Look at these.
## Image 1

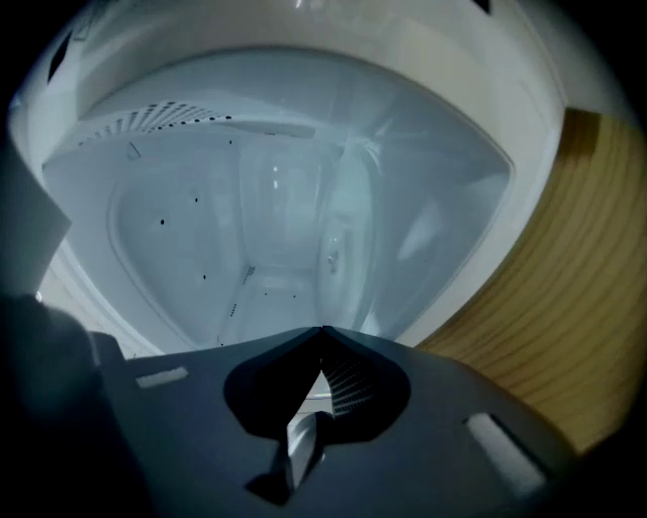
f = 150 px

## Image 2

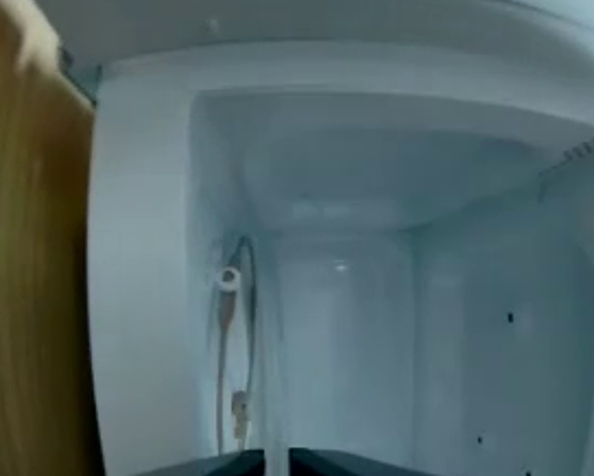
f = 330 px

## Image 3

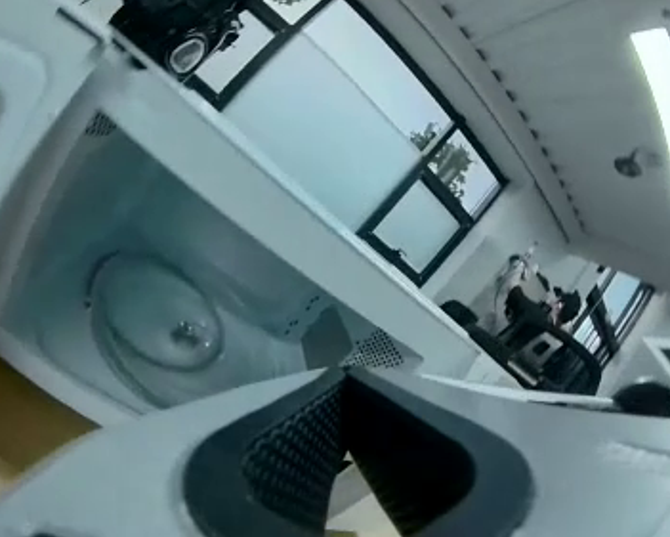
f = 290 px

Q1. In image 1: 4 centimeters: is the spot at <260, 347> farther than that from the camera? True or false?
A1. True.

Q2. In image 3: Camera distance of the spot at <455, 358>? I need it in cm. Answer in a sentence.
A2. Looking through the camera, the spot at <455, 358> is about 23.0 centimeters away.

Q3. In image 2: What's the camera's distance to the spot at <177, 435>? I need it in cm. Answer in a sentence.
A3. From the lens, the spot at <177, 435> is about 8.6 centimeters away.

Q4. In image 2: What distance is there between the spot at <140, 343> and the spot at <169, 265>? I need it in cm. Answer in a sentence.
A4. From the spot at <140, 343> to the spot at <169, 265> it is 2.6 centimeters.

